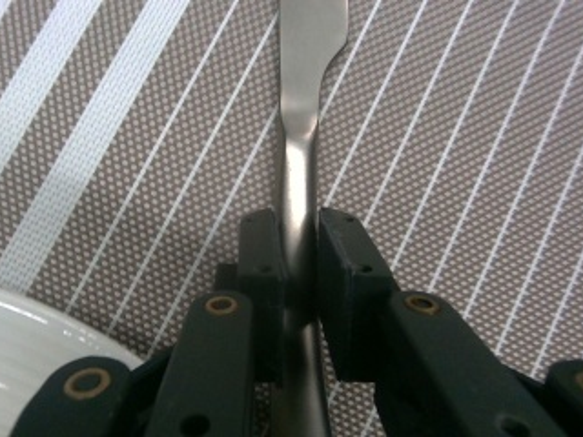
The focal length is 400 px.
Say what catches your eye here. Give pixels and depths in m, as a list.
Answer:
- placemat (101,137): 0.107 m
- flat metal utensil (310,55): 0.099 m

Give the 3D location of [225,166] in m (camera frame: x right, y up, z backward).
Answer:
(-0.019, 0.015, -0.112)

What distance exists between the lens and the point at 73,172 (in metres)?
0.105

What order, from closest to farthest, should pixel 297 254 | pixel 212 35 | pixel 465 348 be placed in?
pixel 465 348
pixel 297 254
pixel 212 35

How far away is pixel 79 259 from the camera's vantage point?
4.08 inches

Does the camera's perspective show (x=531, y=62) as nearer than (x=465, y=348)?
No

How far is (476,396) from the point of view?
51 millimetres

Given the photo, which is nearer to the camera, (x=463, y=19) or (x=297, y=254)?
(x=297, y=254)

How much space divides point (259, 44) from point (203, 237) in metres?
0.059

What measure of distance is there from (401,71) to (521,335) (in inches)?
3.41

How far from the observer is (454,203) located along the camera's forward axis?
0.122 m

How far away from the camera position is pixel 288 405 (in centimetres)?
8.6

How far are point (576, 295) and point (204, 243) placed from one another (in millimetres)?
113

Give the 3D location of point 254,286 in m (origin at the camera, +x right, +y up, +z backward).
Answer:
(-0.007, -0.013, -0.073)

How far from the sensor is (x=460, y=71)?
126 millimetres

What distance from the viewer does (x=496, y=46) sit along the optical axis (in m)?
0.128

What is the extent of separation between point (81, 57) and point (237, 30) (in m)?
0.046

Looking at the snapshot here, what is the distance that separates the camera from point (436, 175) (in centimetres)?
12.2
